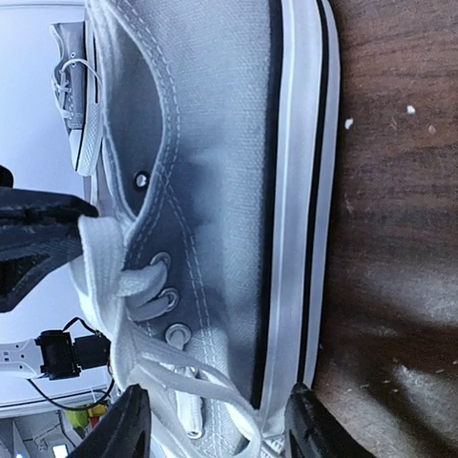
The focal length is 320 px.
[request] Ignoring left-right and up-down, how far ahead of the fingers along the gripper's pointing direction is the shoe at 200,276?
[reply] About 0.026 m along the axis.
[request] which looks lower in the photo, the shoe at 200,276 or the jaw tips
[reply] In the photo, the jaw tips appear lower than the shoe at 200,276.
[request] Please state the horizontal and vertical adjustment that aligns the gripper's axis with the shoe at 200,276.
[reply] Move the gripper 0.005 m left and 0.031 m up.
